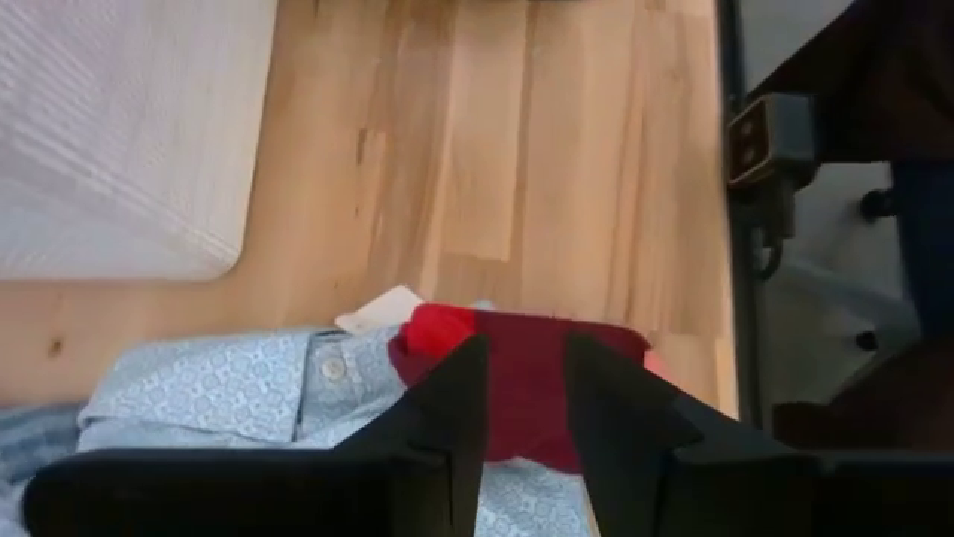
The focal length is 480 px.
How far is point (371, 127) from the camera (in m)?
0.323
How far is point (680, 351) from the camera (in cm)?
29.0
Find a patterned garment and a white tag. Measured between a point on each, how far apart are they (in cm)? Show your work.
Patterned garment: at (210, 393), depth ≈ 22.6 cm
White tag: at (385, 312), depth ≈ 27.9 cm
Difference in the image plane ≈ 8.0 cm
Depth difference = 27.9 − 22.6 = 5.3 cm
Distance = √(difference in the image plane² + depth difference²) = √(8.0² + 5.3²) = 9.6 cm
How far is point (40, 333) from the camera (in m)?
0.279
